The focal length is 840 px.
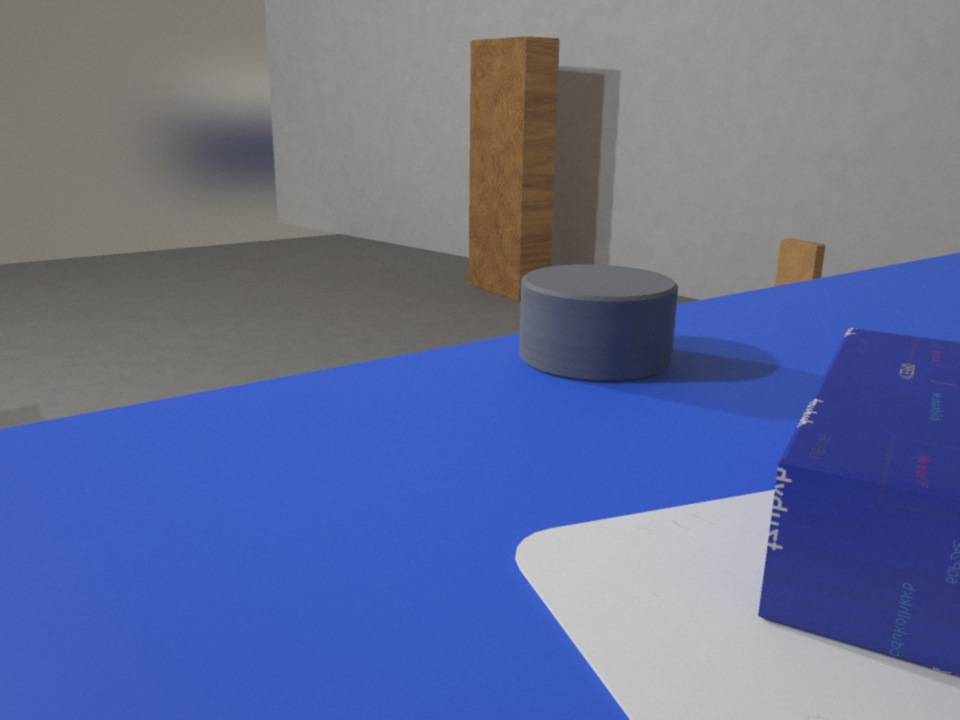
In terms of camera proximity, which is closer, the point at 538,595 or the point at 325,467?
the point at 538,595

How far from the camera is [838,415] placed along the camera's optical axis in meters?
0.136

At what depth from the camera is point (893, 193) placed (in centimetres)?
284.3

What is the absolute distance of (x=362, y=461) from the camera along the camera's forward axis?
0.183 meters

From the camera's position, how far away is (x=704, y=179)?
10.771 feet

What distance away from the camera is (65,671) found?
116 millimetres

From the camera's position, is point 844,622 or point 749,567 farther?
point 749,567

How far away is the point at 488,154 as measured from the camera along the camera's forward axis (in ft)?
10.937

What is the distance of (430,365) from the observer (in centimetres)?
24.7

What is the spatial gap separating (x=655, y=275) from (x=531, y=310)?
42 millimetres

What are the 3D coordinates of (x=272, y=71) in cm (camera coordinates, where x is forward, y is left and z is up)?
(492.0, 122.2, 169.9)

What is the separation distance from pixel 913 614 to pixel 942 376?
57 mm

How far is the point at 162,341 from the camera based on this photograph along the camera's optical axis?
2756 mm

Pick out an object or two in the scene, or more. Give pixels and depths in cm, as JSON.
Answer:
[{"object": "cylinder", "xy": [597, 322], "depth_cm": 22.8}]

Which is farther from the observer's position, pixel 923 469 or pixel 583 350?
pixel 583 350

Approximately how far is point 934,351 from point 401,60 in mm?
4344

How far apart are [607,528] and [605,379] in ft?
0.272

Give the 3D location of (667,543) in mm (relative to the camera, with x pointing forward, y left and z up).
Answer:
(150, -34, -33)
